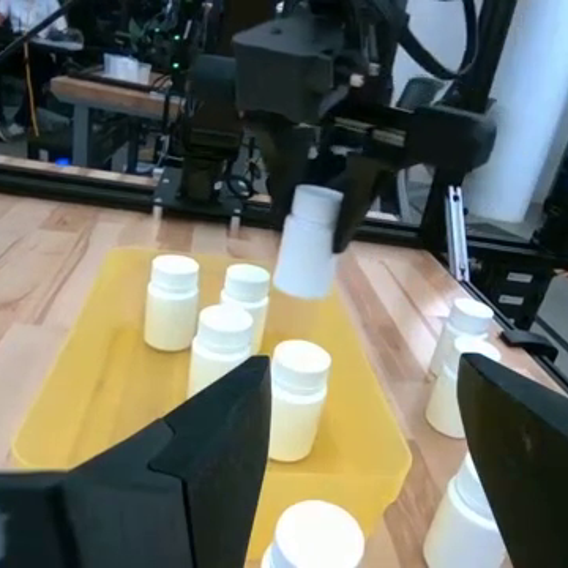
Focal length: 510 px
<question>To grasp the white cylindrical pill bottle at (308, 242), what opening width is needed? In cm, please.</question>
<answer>3.3 centimeters</answer>
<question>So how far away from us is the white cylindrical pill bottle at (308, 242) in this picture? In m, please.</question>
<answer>0.328 meters</answer>
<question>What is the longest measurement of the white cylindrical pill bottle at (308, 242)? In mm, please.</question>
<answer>75 millimeters</answer>
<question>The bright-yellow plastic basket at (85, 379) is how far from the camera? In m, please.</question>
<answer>0.337 meters</answer>
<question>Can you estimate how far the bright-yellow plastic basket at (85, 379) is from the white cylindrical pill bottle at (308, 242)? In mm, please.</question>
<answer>173 millimeters</answer>
